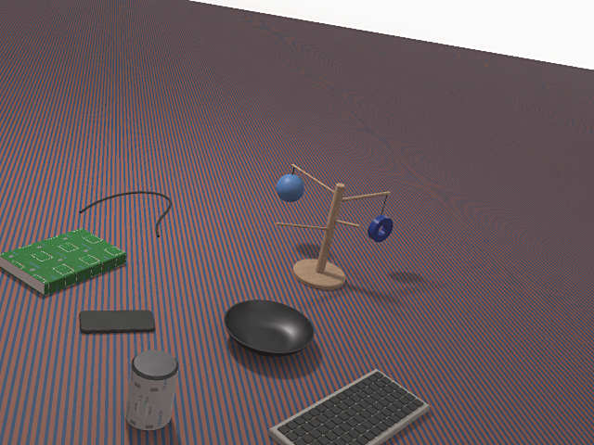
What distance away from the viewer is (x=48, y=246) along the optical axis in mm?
1474

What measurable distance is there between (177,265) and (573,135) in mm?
2842

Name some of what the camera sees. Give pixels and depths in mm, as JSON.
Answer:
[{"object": "book", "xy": [61, 260], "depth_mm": 1429}]

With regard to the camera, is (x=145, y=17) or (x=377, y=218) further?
(x=145, y=17)

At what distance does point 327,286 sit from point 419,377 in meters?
0.338

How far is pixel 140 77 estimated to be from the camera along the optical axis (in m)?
3.004

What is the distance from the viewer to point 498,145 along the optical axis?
3180mm

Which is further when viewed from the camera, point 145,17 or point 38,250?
point 145,17

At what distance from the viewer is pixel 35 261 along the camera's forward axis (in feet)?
4.612

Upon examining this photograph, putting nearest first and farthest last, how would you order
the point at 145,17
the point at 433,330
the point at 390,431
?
1. the point at 390,431
2. the point at 433,330
3. the point at 145,17

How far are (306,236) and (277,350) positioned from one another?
560 mm

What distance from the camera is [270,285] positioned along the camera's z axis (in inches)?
61.75

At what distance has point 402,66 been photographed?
4620 millimetres

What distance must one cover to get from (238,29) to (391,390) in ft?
12.564

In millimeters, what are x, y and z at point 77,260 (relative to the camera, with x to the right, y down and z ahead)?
(-471, 83, 1442)

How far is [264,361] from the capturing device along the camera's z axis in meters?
1.300

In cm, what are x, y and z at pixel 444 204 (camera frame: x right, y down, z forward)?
(50.3, -6.2, 229.5)

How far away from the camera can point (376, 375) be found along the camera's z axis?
4.264ft
